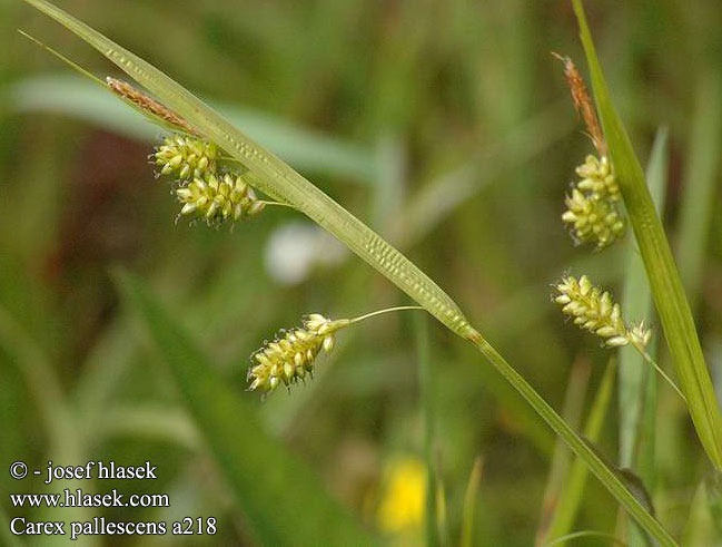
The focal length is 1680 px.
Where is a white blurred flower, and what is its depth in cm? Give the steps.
Pixel: (300, 252)
Edges: (265, 261), (339, 243)
Span in the image = sqrt((339 - 265)^2 + (261 - 243)^2) = 76 px
Physical span: about 1.6 cm
Depth = focal length * physical span / span in the image = 1680 * 1.6 / 76 = 35.4 cm
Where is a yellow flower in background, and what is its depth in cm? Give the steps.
Pixel: (403, 496)
Edges: (396, 531), (411, 457)
Span in the image = sqrt((411 - 396)^2 + (531 - 457)^2) = 76 px
Physical span: about 1.3 cm
Depth = focal length * physical span / span in the image = 1680 * 1.3 / 76 = 28.7 cm
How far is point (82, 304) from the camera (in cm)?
37.2
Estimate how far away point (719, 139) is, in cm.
35.4
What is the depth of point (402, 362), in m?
0.34
